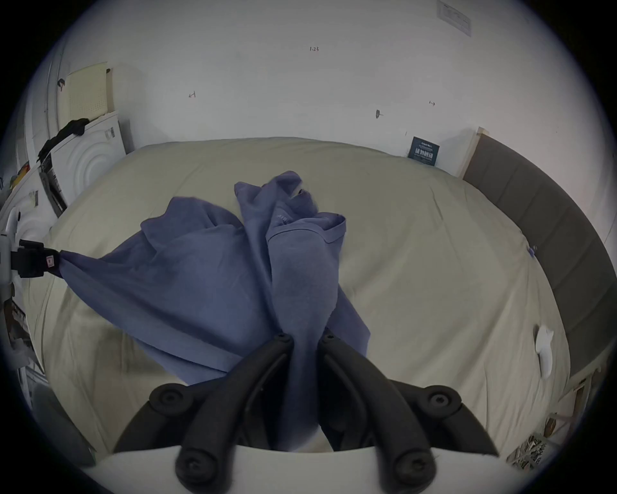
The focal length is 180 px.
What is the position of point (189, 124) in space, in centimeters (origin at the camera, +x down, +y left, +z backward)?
(-70.3, 67.9, -74.1)

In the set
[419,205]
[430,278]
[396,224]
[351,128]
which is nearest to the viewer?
[430,278]

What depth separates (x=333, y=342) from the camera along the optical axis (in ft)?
0.28

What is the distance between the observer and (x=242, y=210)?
0.865 feet

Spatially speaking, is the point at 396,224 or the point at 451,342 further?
the point at 396,224

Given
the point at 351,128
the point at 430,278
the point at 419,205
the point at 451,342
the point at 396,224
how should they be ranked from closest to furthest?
the point at 451,342 → the point at 430,278 → the point at 396,224 → the point at 419,205 → the point at 351,128

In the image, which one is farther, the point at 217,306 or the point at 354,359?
the point at 217,306

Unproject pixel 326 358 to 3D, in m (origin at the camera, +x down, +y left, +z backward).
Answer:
(0.051, -0.008, -0.075)

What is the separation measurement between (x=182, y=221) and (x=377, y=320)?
0.32 meters

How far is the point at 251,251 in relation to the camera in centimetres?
22.0

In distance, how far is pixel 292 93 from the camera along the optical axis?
654 millimetres

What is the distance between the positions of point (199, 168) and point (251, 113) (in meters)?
0.51

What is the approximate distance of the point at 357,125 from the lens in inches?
29.29

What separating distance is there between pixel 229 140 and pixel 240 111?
0.18 m

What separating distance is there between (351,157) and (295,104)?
427 millimetres

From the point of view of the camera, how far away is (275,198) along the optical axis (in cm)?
27.9

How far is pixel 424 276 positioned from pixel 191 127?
123.4cm

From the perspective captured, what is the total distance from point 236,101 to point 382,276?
39.29 inches

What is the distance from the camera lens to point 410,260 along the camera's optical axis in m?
0.27

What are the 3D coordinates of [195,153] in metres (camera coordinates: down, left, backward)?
(-0.372, 0.447, -0.570)

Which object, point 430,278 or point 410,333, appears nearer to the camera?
point 410,333

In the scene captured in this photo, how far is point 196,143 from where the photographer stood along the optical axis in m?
0.69

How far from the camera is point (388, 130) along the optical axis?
73.8 centimetres
